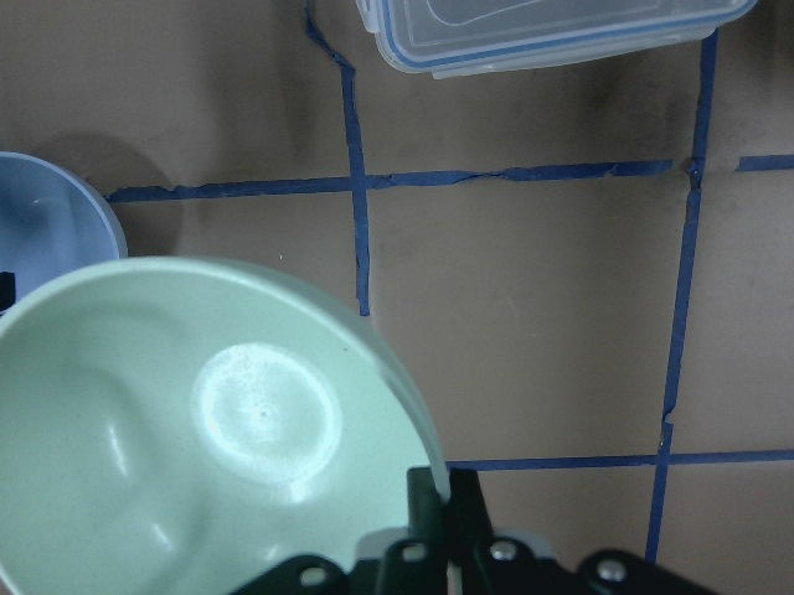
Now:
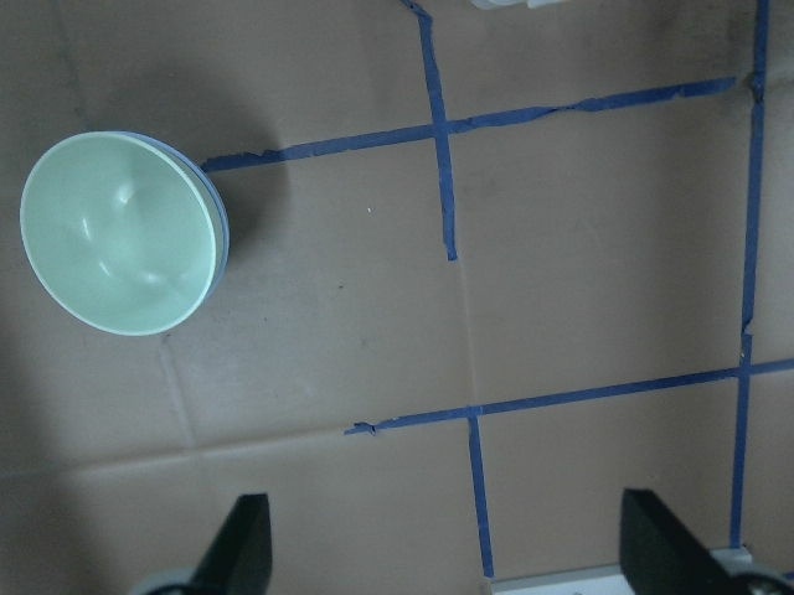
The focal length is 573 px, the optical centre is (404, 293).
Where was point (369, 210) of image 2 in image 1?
[279, 257]
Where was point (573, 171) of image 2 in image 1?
[494, 240]
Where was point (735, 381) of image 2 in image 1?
[652, 468]
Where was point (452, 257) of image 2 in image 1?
[364, 313]
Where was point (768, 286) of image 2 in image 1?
[693, 377]
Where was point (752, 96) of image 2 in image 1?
[689, 181]
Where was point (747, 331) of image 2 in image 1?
[668, 420]
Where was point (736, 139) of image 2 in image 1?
[669, 224]
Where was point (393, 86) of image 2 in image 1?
[311, 134]
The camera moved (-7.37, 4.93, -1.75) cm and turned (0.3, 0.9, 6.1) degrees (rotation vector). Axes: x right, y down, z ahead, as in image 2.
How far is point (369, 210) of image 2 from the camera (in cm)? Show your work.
Match in image 1: (279, 257)
Lens distortion: small
With the camera's turn undone = (279, 257) rotated by (-0.3, -0.9, -6.1) degrees = (267, 274)
Disparity in x = 267 - 369 = -102 px
Pixels from centre = 267 - 404 = -137 px
Depth = (focal length · move right - pixels from centre · move ahead) / disparity = (573 · (-7.37) - (-137) · (-1.75)) / (-102) = (-4223.01 - 239.75) / (-102) = -4462.76 / (-102) = 43.8 cm
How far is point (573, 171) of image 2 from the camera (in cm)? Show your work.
Match in image 1: (494, 240)
Lens distortion: small
With the camera's turn undone = (494, 240) rotated by (-0.3, -0.9, -6.1) degrees = (479, 234)
Disparity in x = 479 - 573 = -94 px
Pixels from centre = 479 - 404 = 75 px
Depth = (focal length · move right - pixels from centre · move ahead) / disparity = (573 · (-7.37) - 75 · (-1.75)) / (-94) = (-4223.01 - (-131.25)) / (-94) = -4091.76 / (-94) = 43.5 cm
